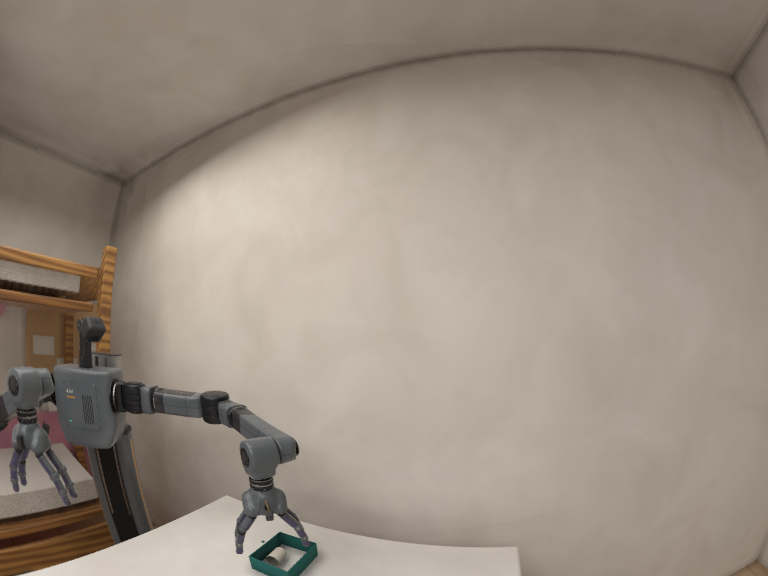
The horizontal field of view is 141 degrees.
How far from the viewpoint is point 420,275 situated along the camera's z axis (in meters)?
1.049

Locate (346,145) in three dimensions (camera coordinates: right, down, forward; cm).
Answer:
(-15.9, -60.3, 121.9)

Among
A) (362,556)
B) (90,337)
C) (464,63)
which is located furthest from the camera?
(464,63)

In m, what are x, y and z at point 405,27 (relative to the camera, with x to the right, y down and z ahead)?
(0.090, -1.096, 0.988)

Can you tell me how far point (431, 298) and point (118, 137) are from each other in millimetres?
2200

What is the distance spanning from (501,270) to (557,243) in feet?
0.719

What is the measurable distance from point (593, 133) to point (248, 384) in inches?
68.72

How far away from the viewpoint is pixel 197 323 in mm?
1349

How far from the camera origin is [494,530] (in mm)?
833

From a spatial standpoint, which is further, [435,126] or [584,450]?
[435,126]

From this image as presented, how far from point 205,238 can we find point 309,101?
872 millimetres

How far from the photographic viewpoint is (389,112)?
1.182 metres

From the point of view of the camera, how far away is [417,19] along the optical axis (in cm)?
94.2

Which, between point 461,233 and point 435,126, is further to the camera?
point 435,126

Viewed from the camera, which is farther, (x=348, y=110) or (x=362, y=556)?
(x=348, y=110)

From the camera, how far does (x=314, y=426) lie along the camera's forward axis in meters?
1.091

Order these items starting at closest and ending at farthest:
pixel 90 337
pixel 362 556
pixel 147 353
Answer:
pixel 362 556
pixel 90 337
pixel 147 353

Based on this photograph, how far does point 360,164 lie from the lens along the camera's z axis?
3.882 feet

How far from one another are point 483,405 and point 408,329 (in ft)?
1.175

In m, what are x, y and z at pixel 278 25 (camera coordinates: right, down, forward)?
(-0.439, -1.093, 0.920)

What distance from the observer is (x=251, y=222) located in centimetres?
131.7

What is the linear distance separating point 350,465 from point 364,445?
0.108 metres

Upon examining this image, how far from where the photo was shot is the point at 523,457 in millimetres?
856
